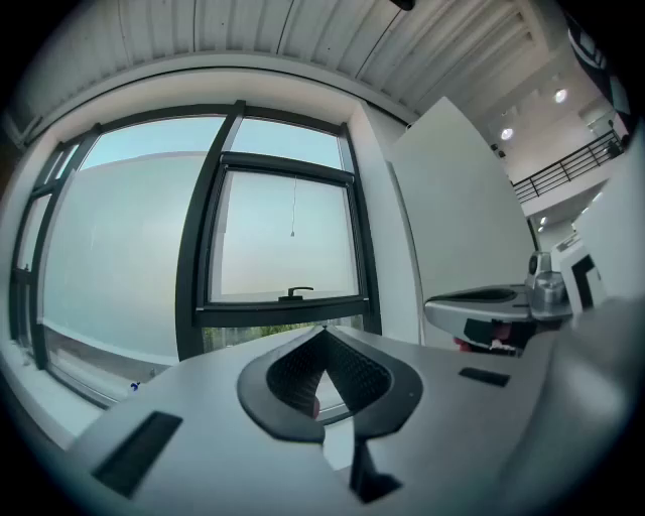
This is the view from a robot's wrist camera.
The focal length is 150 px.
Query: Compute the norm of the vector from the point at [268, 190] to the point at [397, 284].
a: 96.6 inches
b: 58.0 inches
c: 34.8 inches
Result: c
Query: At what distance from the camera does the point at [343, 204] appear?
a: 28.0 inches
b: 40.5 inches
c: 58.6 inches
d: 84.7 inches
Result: b
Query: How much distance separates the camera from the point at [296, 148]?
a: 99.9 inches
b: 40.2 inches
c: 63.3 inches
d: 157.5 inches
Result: b
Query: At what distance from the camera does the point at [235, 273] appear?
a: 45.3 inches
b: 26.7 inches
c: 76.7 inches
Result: b
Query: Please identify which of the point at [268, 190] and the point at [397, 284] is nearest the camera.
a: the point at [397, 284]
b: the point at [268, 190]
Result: a
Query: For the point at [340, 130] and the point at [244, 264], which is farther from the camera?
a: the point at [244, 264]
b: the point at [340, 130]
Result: b
